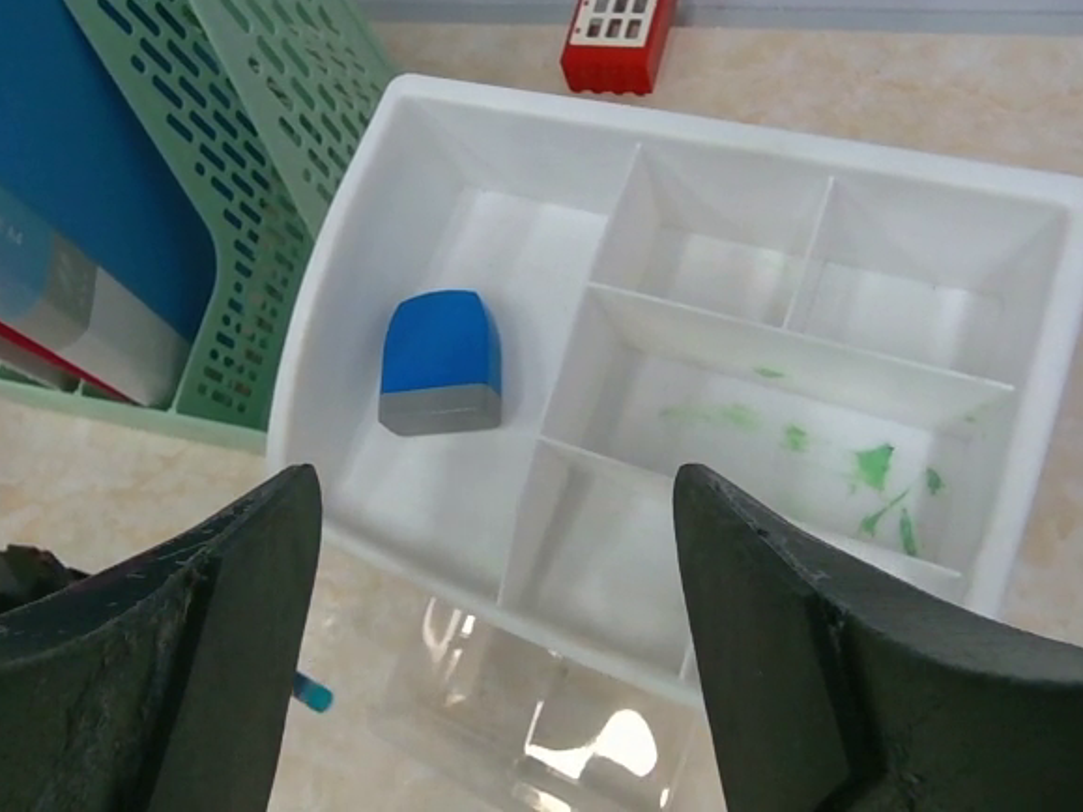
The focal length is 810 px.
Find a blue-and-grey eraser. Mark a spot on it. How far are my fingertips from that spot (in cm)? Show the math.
Where the fingertips would meet: pixel (497, 480), depth ≈ 14.9 cm
Blue-and-grey eraser: pixel (444, 345), depth ≈ 30.4 cm
Ahead = object depth − fingertip depth = 30.4 − 14.9 = 15.5 cm
Right of the fingertips ≈ -2.4 cm
Down from the fingertips ≈ -2.9 cm
Distance = √(ahead² + right² + down²) = √(15.5² + (-2.4)² + (-2.9)²) = 16.0 cm
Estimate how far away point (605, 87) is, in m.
0.589
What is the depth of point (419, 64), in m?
0.660
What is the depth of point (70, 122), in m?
0.394
